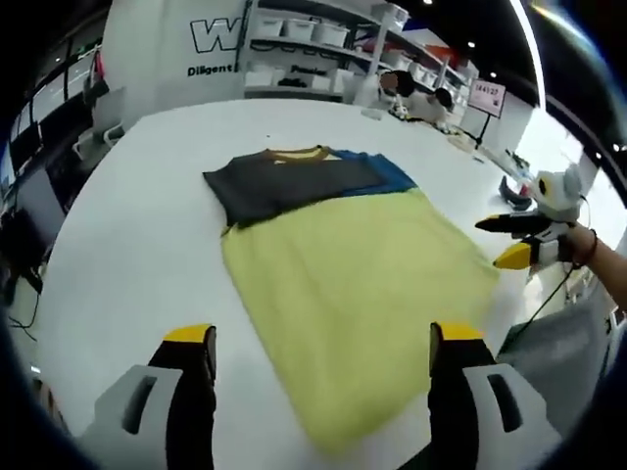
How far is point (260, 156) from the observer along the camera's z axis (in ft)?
1.15

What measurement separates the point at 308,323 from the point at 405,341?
92 mm

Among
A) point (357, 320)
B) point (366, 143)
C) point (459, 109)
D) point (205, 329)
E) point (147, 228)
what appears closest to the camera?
point (205, 329)

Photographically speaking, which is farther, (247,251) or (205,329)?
(247,251)

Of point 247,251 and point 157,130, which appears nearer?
point 247,251

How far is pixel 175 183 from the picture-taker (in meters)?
0.27

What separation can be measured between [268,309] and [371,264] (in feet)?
0.39

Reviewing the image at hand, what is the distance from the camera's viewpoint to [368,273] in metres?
0.21

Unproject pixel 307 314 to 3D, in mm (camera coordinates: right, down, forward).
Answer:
(-10, 68, 169)

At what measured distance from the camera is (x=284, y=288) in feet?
0.60

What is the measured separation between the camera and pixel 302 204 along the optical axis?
0.899ft

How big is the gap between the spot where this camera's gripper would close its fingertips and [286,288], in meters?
0.07

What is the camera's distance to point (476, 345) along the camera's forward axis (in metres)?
0.06

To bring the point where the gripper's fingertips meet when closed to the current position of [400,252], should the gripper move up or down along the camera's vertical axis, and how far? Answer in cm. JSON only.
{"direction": "up", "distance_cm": 2.9}

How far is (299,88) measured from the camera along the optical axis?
171.4 cm

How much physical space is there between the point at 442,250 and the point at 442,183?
11.09 inches

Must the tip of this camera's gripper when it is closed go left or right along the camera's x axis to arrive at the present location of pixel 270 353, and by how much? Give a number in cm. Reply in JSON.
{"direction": "left", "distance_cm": 3.4}

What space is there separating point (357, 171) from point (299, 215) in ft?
0.57

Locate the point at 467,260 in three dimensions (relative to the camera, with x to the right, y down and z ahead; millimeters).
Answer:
(230, 40, 259)

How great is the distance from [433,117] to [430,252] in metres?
2.27

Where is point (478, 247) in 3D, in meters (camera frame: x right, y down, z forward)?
(0.288, 0.022, 0.292)

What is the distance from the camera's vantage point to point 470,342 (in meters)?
0.07

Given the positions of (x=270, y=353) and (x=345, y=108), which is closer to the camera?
(x=270, y=353)

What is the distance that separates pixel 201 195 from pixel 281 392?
26.1 cm

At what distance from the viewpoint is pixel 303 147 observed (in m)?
0.42

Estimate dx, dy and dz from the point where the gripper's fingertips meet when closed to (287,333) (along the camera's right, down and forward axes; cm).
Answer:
(-2.3, 2.9, 3.0)

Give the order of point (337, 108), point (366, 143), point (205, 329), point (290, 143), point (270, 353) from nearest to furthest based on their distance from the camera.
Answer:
1. point (205, 329)
2. point (270, 353)
3. point (290, 143)
4. point (366, 143)
5. point (337, 108)
